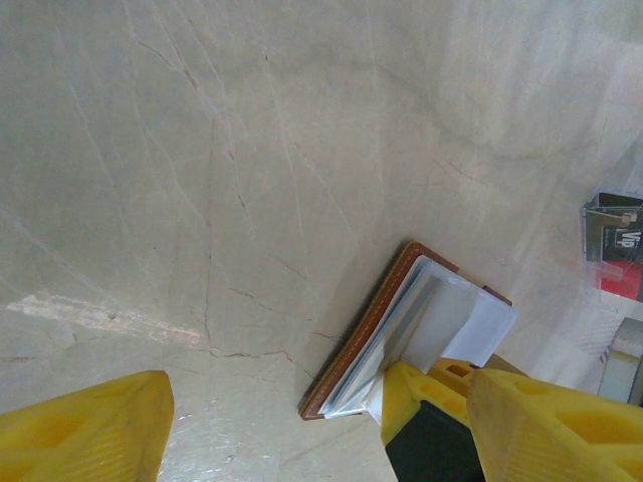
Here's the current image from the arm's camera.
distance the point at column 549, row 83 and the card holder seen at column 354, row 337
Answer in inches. roughly 6.4 inches
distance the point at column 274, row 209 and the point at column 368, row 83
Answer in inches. roughly 2.1 inches
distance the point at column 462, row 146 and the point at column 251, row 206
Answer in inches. roughly 4.2 inches
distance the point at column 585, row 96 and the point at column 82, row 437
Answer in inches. roughly 11.0 inches
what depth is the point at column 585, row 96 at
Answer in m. roughly 0.227 meters
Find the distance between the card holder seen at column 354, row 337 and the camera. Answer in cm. roughly 18.7 centimeters
